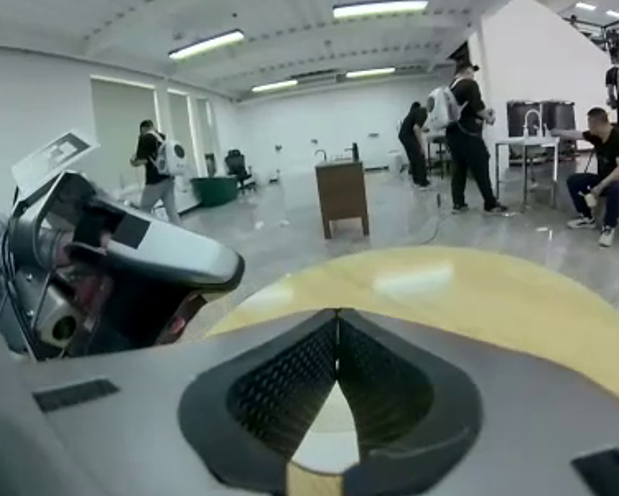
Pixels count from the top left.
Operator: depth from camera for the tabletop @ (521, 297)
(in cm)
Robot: About 29.4 centimeters.
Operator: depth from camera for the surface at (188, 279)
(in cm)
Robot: About 14.2 centimeters.
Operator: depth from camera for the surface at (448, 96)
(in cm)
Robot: About 192.7 centimeters.
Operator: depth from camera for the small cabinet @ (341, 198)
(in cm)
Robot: About 229.7 centimeters.
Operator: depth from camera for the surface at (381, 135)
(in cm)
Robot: About 469.4 centimeters.
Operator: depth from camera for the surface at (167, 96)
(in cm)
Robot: About 400.8 centimeters.
